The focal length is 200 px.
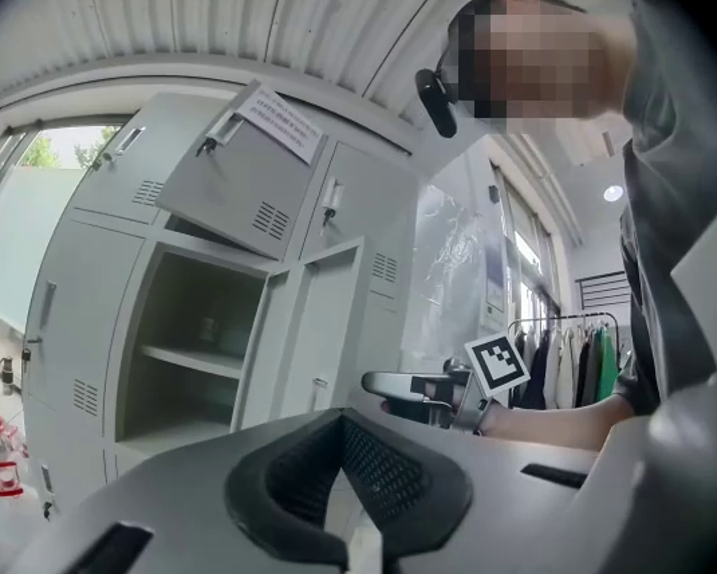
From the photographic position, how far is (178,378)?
49.1 cm

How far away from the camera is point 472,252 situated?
0.837 meters

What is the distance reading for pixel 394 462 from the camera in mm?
60

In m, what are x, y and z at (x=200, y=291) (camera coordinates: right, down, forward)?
(-0.535, 0.006, 0.570)

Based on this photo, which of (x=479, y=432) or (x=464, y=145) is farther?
(x=464, y=145)

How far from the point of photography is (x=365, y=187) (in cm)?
54.5

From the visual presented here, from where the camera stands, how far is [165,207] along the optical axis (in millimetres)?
235

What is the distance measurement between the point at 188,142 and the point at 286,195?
307 millimetres

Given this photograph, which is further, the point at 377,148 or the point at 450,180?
the point at 450,180

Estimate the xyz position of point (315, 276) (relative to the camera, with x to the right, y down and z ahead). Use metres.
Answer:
(-0.062, -0.015, 0.291)

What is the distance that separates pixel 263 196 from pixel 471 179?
7.264ft

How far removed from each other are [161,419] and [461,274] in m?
1.113

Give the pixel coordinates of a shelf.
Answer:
(190, 352)

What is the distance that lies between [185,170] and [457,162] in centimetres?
228.7

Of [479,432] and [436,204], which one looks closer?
[479,432]

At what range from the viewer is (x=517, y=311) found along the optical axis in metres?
2.380

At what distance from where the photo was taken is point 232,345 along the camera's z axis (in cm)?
59.1

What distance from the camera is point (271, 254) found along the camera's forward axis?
0.383 meters
